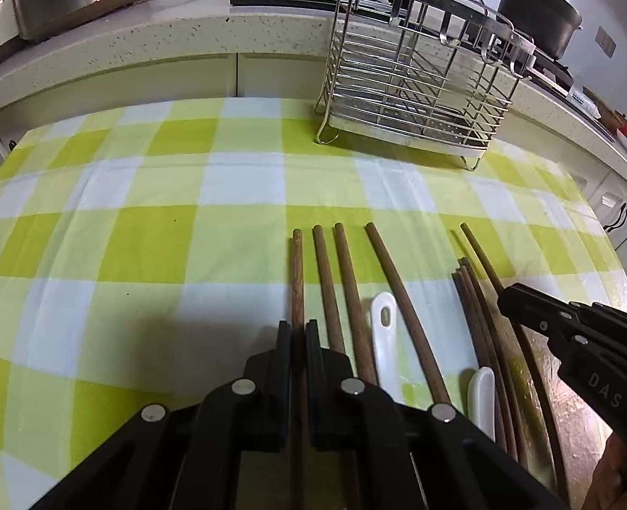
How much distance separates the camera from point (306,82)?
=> 26.4 centimeters
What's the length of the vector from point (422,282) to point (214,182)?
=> 15.1 centimeters
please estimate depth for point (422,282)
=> 16.7 centimeters
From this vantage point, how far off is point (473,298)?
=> 16.2 centimeters
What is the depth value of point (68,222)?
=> 15.3 centimeters
